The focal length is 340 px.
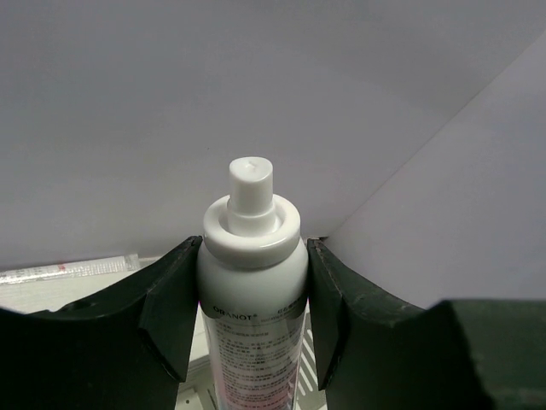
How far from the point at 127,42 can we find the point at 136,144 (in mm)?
96

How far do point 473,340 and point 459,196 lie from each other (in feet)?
1.916

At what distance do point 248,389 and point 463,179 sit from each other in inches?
20.49

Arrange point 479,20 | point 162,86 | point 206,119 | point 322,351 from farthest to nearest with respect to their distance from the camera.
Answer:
point 479,20 > point 206,119 > point 162,86 > point 322,351

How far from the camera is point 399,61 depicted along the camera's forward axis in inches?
14.85

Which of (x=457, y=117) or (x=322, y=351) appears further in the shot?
(x=457, y=117)

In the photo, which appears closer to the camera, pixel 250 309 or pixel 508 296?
pixel 250 309

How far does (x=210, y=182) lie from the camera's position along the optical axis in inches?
15.51

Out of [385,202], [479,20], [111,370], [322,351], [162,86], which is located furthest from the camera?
[385,202]

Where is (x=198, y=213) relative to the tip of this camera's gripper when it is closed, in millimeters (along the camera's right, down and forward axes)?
(-82, -10, 282)

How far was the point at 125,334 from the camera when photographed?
0.216 feet

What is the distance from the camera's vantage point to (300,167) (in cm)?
45.9

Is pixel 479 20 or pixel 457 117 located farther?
pixel 457 117

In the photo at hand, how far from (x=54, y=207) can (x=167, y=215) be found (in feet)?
0.403

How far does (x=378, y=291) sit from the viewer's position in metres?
0.086

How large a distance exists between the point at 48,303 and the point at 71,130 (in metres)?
0.185

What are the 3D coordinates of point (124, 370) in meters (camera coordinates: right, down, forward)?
(-0.028, 0.032, 0.066)

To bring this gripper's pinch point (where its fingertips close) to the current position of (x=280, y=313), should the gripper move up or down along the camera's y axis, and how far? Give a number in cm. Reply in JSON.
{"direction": "down", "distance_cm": 2.0}

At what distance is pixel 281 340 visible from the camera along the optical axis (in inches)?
5.03

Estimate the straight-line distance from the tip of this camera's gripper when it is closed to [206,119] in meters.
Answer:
0.201

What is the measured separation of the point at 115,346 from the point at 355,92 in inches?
15.11

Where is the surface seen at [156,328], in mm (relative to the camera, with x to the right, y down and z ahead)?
(-27, 30, 83)

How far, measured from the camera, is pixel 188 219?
431 mm

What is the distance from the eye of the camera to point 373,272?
649 millimetres

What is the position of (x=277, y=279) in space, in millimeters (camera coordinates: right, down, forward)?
(4, 24, 112)

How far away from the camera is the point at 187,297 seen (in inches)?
4.47

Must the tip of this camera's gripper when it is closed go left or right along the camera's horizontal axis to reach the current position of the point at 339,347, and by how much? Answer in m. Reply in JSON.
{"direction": "right", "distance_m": 0.022}
